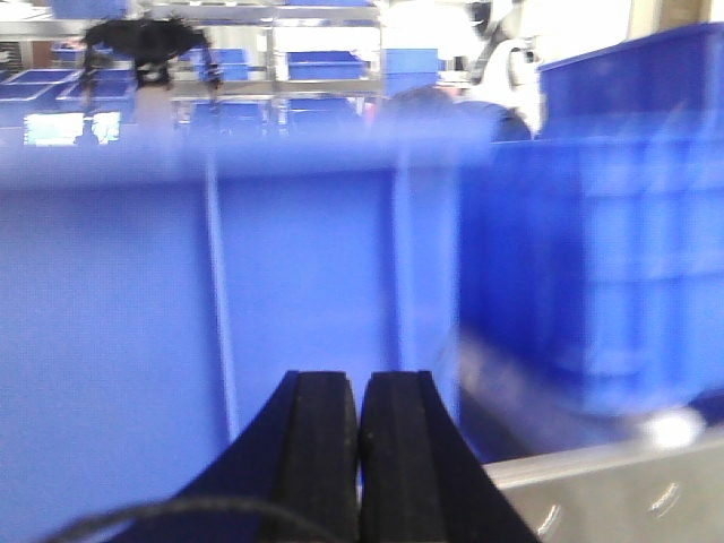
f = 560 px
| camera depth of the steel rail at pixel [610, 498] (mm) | 291 |
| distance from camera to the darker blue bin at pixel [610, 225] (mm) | 314 |
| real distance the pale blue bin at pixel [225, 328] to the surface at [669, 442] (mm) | 255 |
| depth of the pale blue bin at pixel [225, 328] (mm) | 213 |
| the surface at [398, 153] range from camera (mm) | 214 |
